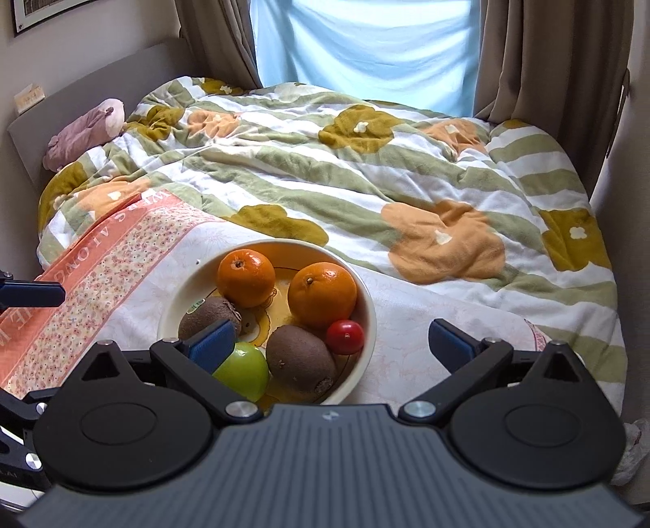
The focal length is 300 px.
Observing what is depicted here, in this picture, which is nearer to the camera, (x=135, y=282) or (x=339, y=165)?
(x=135, y=282)

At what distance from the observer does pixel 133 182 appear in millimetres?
861

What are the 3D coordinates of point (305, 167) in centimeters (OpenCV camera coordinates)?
(-6.2, -22.2, 80.0)

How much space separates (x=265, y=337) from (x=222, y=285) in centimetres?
6.5

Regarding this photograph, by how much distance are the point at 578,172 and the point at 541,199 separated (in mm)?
512

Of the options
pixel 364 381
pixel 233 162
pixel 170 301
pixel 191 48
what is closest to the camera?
pixel 364 381

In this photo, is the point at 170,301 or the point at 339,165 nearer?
the point at 170,301

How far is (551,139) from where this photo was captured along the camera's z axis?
0.725 m

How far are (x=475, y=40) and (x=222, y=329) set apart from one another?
4.621ft

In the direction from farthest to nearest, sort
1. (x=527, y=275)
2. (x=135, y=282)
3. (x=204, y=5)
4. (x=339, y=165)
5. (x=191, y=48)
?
1. (x=191, y=48)
2. (x=204, y=5)
3. (x=339, y=165)
4. (x=527, y=275)
5. (x=135, y=282)

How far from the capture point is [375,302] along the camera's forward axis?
305mm

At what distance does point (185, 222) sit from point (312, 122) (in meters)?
0.707

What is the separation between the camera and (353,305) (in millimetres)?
257

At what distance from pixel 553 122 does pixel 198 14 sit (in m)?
1.737

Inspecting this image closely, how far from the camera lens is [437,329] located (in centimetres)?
12.5

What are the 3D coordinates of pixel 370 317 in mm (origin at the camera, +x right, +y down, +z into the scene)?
(35, 57, 250)

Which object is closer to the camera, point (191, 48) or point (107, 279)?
point (107, 279)

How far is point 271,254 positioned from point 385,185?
0.484m

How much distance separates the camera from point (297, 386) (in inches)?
8.29

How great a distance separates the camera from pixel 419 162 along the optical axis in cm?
72.1

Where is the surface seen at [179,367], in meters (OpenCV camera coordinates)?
(-0.041, 0.032, 0.071)

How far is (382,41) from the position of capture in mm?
1141

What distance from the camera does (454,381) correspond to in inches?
2.61
